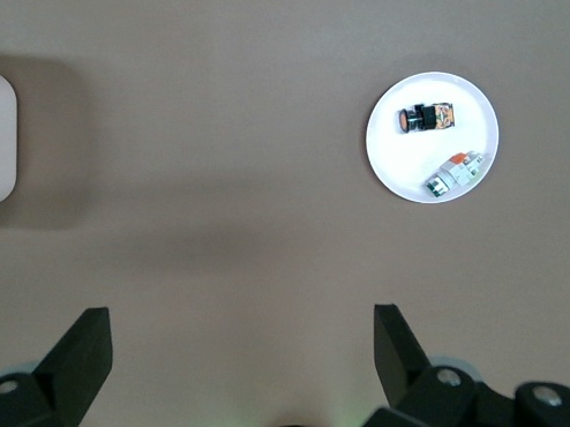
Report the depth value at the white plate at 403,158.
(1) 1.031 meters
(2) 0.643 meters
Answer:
(2)
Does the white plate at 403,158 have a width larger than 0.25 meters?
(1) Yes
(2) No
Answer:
(2)
